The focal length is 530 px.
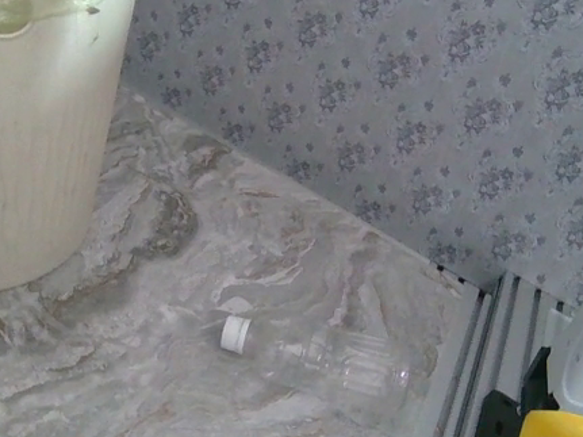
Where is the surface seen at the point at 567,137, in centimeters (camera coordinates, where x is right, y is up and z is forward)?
(30.3, 8.9, 61.6)

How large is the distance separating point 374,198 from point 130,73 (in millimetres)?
430

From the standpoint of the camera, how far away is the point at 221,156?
69.6 cm

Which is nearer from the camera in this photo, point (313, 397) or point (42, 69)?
point (42, 69)

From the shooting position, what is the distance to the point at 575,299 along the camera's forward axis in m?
0.70

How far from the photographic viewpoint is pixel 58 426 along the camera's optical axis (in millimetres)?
373

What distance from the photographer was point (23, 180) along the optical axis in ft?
1.21

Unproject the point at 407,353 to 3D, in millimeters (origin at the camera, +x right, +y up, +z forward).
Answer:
(118, -139, 550)

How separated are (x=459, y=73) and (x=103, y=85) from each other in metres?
0.42

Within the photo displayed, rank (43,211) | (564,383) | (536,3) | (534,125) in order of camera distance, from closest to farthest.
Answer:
(564,383) < (43,211) < (536,3) < (534,125)

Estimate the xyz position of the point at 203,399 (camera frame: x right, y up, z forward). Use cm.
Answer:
(-7.4, -15.1, 43.1)

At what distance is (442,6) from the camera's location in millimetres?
607

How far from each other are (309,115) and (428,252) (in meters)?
0.25

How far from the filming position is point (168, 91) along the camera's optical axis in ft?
2.69

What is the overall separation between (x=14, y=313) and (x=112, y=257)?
0.11 metres

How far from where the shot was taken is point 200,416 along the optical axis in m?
0.42

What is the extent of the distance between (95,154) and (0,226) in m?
0.10

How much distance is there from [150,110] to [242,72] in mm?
139

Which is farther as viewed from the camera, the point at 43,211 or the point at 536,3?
the point at 536,3

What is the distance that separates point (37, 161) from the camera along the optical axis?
36.6cm

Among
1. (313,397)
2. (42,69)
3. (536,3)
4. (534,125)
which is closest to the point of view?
(42,69)

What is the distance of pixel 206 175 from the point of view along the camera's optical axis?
0.66 meters
